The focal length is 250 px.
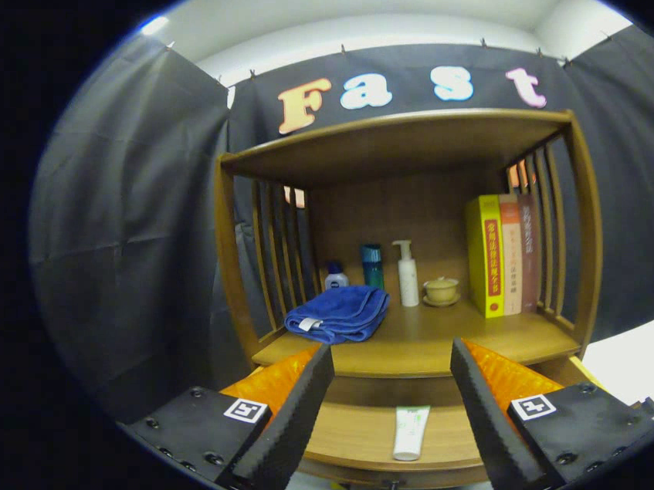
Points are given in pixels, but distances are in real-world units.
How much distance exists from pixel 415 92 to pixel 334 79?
52.8 cm

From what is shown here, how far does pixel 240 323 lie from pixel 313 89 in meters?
1.54

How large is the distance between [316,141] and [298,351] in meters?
0.42

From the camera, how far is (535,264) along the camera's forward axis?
0.39 metres

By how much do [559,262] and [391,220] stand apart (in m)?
0.47

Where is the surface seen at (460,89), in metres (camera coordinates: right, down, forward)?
(0.648, -1.000, 0.988)

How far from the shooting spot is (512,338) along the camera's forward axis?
313 mm

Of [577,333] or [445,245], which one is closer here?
[577,333]

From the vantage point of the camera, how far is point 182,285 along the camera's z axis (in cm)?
106.3

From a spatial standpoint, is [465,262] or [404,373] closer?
[404,373]

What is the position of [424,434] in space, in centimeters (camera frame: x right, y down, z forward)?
(11.5, 32.6, 25.1)

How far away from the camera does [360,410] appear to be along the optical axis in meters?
0.34

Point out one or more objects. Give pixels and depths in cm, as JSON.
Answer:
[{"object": "wooden cabinet", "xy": [591, 214], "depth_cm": 19.9}, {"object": "folded blue towel", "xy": [338, 313], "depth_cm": 47.8}, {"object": "small lidded cup", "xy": [442, 290], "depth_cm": 55.8}, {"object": "open drawer", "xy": [356, 434], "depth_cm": 28.9}, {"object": "white tube", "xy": [410, 432], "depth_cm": 26.4}]

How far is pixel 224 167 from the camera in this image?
458mm

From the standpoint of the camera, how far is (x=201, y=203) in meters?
1.24

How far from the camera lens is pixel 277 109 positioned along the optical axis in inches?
55.32

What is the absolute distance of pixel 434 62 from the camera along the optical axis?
103.0cm

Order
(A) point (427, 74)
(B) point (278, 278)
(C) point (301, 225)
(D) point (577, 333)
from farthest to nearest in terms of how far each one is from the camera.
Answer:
(A) point (427, 74)
(C) point (301, 225)
(B) point (278, 278)
(D) point (577, 333)
